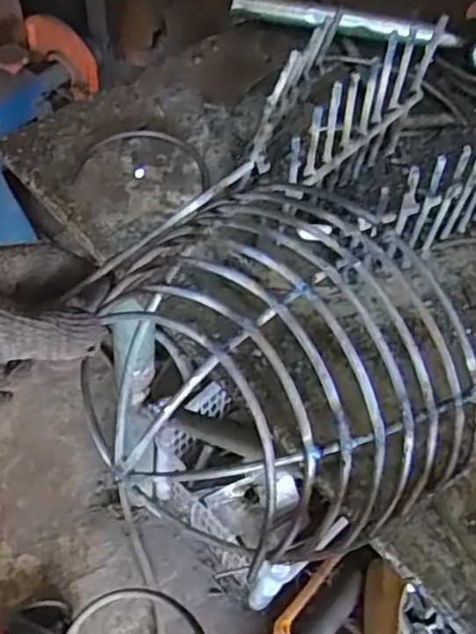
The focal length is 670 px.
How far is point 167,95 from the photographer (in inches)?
22.04

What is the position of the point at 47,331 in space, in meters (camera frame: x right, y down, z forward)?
(-0.103, 0.008, 0.358)

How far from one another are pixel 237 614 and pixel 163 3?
1108 millimetres

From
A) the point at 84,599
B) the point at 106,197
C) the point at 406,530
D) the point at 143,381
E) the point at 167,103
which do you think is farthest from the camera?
the point at 84,599

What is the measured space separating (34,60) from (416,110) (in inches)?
40.74

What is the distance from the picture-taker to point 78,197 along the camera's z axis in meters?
0.50

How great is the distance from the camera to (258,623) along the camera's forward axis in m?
1.15

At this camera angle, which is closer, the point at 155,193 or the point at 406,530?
the point at 406,530

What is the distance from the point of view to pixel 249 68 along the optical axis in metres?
0.61

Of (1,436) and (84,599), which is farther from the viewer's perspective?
(1,436)

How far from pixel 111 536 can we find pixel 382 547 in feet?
3.08

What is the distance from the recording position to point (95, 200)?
19.52 inches

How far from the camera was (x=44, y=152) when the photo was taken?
20.05 inches

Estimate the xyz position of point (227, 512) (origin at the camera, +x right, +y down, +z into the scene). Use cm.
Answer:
(-1.7, 33.2, 113.7)

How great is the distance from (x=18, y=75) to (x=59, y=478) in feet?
2.51

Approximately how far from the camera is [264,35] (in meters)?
0.61

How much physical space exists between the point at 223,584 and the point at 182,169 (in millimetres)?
906

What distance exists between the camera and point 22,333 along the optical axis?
0.35 m

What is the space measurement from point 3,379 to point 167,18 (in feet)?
3.51

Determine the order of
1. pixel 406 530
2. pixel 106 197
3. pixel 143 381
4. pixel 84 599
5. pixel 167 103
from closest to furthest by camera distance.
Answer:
pixel 406 530 → pixel 106 197 → pixel 167 103 → pixel 143 381 → pixel 84 599

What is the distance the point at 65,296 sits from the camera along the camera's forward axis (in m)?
0.40

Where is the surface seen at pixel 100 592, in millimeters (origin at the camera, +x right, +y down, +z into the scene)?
(-240, 477, 1163)

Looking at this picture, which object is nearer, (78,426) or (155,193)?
(155,193)
